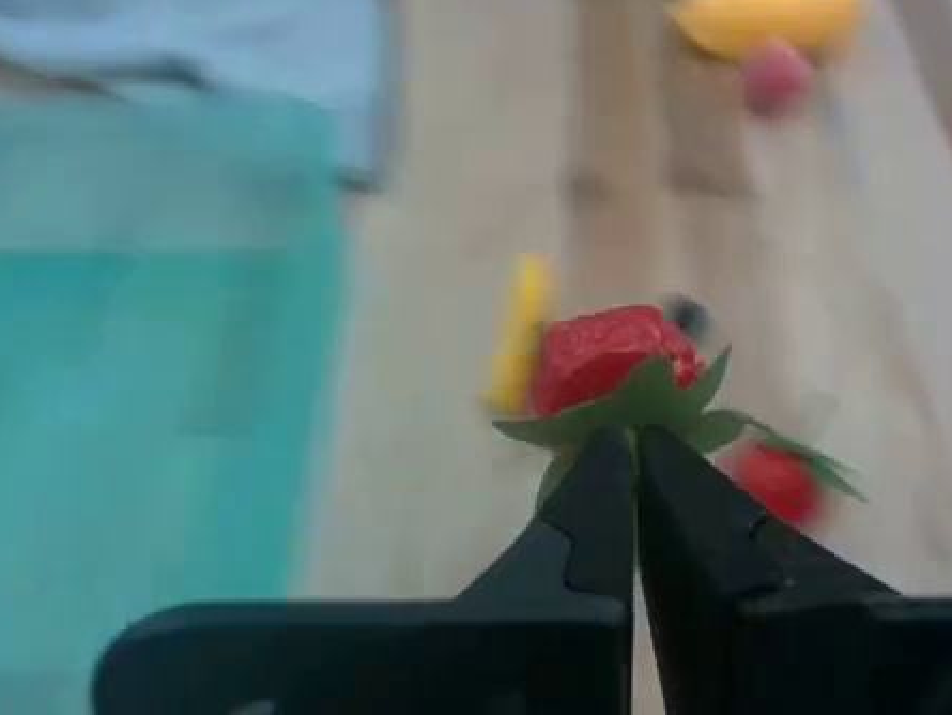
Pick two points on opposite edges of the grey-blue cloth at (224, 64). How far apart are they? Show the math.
True size ≈ 17.1 cm
Edges: (20, 64), (392, 64)
Size in the image = 392 - 20 = 372 px
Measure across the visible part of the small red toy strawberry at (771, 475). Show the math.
True size ≈ 2.8 cm
Edges: (742, 450), (815, 512)
Size in the image = √((815 - 742)² + (512 - 450)²) = 96 px
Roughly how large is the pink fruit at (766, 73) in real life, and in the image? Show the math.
True size ≈ 3.1 cm
Edges: (748, 55), (795, 102)
Size in the image = √((795 - 748)² + (102 - 55)²) = 66 px
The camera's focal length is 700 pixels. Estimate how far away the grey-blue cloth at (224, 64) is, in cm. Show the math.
Distance from the camera = focal length · true size / size in the image = 700 · 17.1 / 372 = 32.2 cm
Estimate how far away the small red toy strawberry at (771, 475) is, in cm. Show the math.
Distance from the camera = focal length · true size / size in the image = 700 · 2.8 / 96 = 20.4 cm
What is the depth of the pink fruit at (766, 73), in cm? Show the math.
Distance from the camera = focal length · true size / size in the image = 700 · 3.1 / 66 = 32.9 cm
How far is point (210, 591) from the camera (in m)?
0.21
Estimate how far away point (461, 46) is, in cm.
35.7
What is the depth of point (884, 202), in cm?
29.9
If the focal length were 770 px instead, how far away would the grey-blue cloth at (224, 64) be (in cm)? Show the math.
Distance from the camera = focal length · true size / size in the image = 770 · 17.1 / 372 = 35.4 cm
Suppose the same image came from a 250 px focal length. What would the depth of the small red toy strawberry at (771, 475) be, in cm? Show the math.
Distance from the camera = focal length · true size / size in the image = 250 · 2.8 / 96 = 7.3 cm
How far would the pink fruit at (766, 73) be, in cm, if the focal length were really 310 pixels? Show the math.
Distance from the camera = focal length · true size / size in the image = 310 · 3.1 / 66 = 14.6 cm
